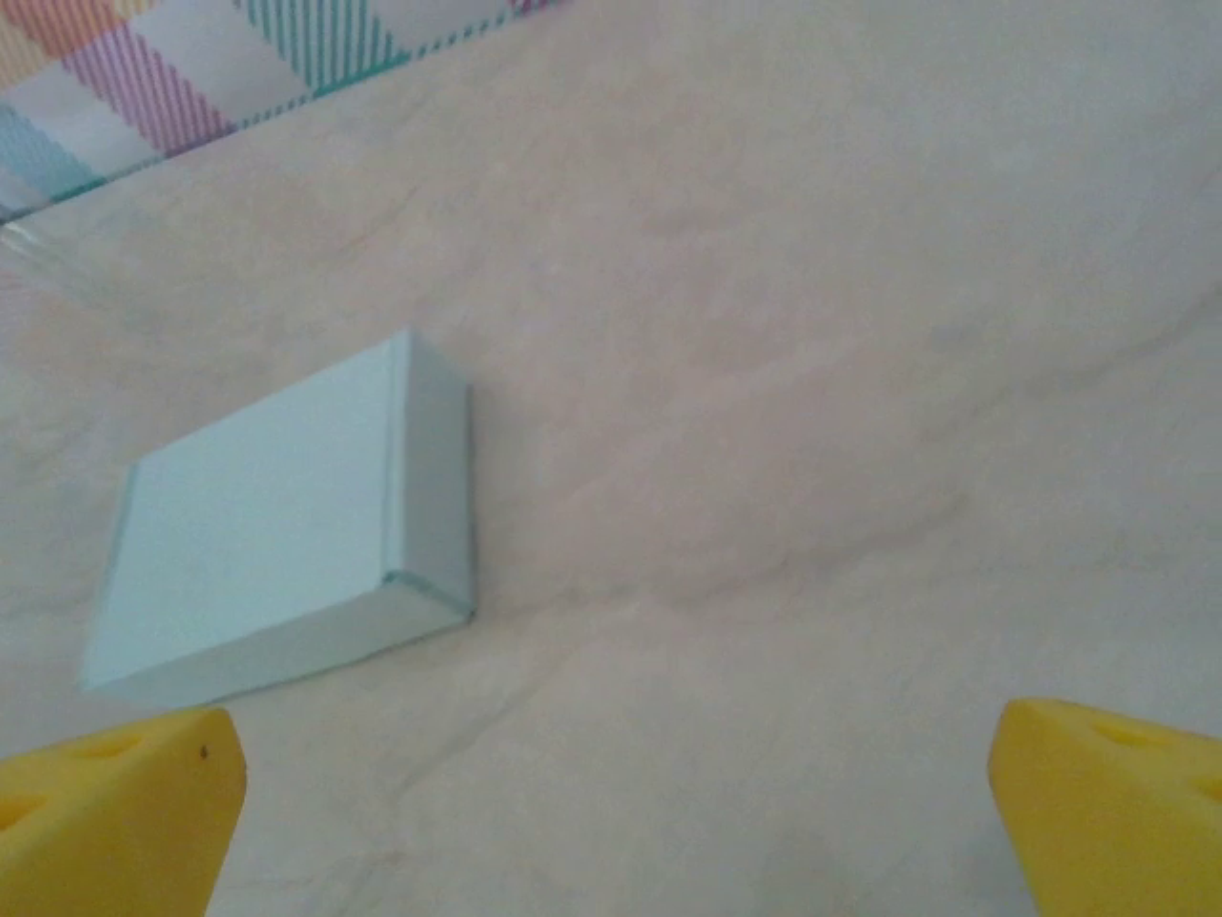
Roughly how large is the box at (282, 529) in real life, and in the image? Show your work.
Real size ≈ 15.2 cm
Edges: (104, 593), (468, 464)
Size in the image = √((468 - 104)² + (593 - 464)²) = 386 px
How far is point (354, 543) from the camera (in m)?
0.241
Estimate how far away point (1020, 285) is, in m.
0.223
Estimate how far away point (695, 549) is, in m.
0.234
